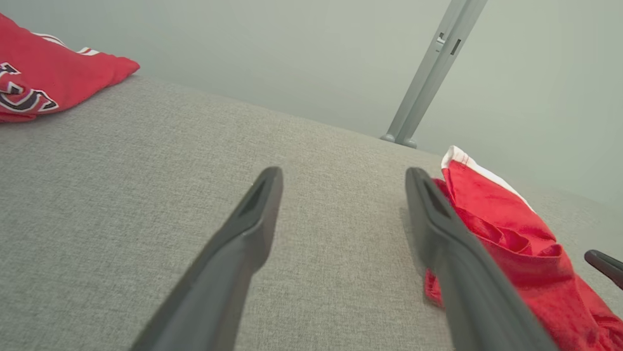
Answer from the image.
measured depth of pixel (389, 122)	0.745 m
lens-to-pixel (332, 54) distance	0.648 m
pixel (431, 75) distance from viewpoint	0.680 m
